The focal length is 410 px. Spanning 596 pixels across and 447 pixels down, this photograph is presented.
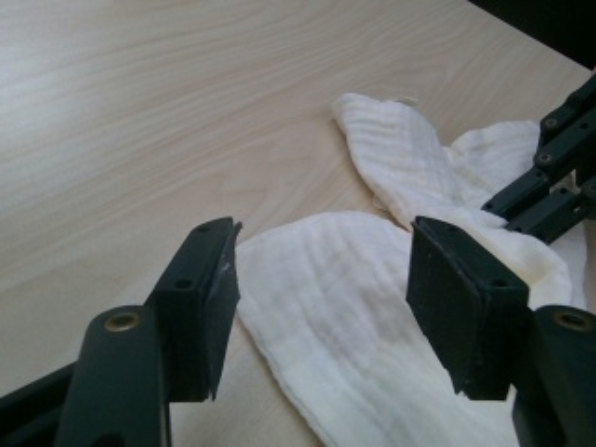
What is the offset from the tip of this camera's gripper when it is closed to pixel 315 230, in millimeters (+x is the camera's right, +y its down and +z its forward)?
(2, -4, 81)

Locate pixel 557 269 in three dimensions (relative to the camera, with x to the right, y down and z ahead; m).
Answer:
(0.104, 0.018, 0.164)

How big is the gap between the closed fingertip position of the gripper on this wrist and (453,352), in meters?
0.045

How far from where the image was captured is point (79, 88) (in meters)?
0.211

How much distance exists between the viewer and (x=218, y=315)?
8.1 centimetres

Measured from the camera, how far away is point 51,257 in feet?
0.495

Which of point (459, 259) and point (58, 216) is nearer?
point (459, 259)

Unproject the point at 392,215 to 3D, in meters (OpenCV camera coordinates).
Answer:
(0.050, -0.004, 0.217)

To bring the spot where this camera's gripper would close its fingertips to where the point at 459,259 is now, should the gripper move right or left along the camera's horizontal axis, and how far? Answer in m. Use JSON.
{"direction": "right", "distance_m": 0.026}

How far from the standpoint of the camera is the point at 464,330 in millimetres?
77

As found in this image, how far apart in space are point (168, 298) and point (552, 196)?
0.187m

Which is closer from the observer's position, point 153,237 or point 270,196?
point 153,237

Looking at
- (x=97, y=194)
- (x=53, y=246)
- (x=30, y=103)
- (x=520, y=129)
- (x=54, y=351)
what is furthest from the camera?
(x=520, y=129)

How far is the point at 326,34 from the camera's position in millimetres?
328

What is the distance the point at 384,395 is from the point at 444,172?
0.137 metres

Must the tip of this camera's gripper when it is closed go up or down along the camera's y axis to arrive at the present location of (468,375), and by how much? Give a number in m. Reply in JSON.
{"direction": "down", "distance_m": 0.021}

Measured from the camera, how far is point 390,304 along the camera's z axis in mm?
177

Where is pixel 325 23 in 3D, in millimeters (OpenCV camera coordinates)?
(22, -168, 340)

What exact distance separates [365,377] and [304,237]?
67 millimetres

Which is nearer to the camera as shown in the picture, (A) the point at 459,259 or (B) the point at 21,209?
(A) the point at 459,259

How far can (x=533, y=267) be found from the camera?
0.168m

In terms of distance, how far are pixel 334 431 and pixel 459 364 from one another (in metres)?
0.081

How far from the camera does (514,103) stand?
346 mm

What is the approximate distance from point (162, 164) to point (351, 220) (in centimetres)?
9.6

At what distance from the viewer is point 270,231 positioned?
0.187 meters

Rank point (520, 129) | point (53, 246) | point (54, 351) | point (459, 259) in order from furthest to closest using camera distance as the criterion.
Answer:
point (520, 129), point (53, 246), point (54, 351), point (459, 259)

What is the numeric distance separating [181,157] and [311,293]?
0.094 metres
